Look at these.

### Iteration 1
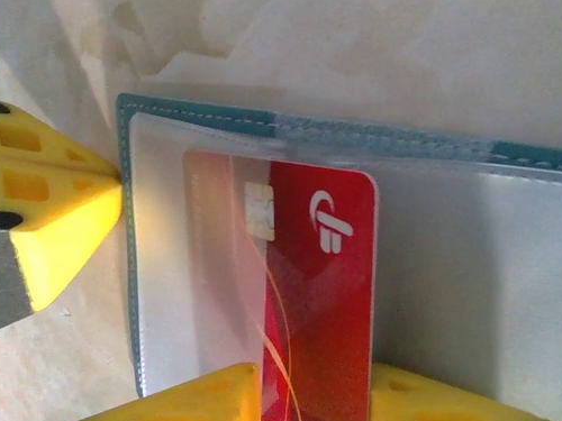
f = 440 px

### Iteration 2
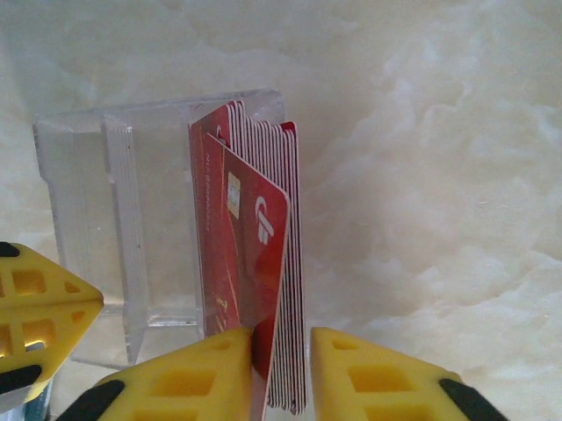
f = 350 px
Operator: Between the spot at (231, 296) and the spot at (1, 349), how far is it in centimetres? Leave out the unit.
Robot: 8
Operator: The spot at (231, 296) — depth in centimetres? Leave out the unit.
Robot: 10
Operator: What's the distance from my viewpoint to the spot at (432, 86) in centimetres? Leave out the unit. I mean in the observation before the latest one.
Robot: 8
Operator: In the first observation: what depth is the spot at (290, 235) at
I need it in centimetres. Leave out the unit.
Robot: 8
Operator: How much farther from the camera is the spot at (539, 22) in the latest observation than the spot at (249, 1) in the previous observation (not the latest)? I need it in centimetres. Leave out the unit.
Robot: 5
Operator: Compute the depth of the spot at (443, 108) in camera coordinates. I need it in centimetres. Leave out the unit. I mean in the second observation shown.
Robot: 16
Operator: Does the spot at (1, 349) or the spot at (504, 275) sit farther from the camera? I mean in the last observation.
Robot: spot at (504, 275)
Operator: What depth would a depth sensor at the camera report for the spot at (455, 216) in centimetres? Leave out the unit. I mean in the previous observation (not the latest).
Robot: 8
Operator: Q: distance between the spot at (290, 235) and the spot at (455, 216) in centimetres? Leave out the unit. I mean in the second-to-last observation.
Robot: 3
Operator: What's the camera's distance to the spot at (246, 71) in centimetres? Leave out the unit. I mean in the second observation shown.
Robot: 16
